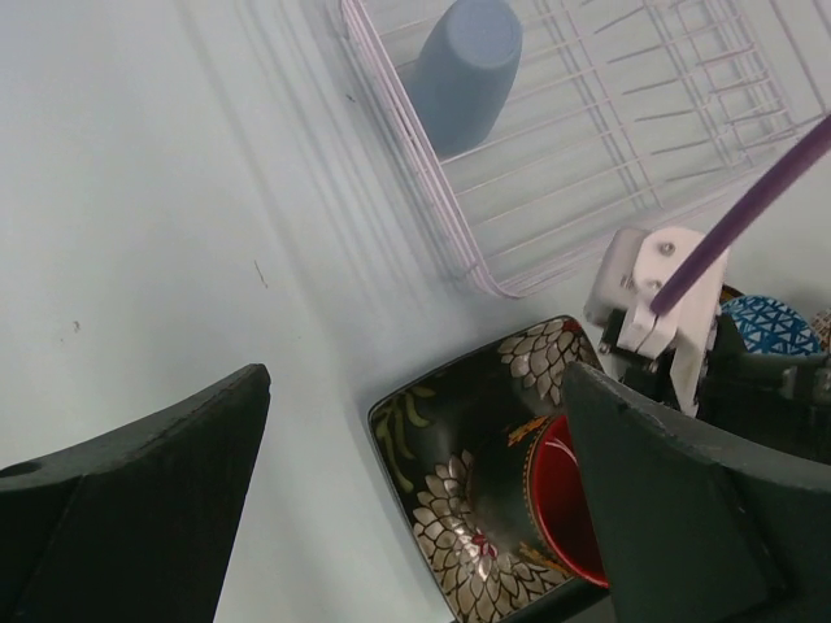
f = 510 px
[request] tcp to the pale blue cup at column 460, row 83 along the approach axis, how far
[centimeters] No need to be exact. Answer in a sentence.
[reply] To be level with the pale blue cup at column 460, row 83, the gripper must still advance 25 centimeters.
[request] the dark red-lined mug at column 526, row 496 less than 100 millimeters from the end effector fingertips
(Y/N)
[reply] N.
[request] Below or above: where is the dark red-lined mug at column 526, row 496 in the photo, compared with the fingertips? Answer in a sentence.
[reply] The dark red-lined mug at column 526, row 496 appears below the fingertips in the photo.
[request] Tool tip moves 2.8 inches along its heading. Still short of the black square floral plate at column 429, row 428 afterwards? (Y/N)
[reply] Y.
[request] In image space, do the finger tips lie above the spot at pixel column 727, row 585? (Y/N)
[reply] Y.
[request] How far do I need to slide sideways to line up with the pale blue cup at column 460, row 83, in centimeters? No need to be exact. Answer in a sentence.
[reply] The arm's lateral step to align the jaws with the pale blue cup at column 460, row 83 is 3 centimeters to the right.
